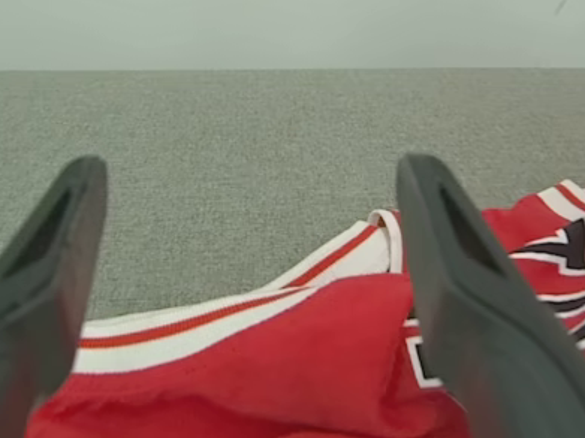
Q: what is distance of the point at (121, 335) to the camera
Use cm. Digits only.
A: 20.7
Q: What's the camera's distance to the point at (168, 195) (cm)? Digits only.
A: 32.4
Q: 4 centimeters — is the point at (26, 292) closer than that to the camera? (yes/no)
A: No.
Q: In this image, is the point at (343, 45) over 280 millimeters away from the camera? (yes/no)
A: Yes.
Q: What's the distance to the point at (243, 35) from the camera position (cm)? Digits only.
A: 62.8
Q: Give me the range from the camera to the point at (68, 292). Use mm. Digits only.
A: 87
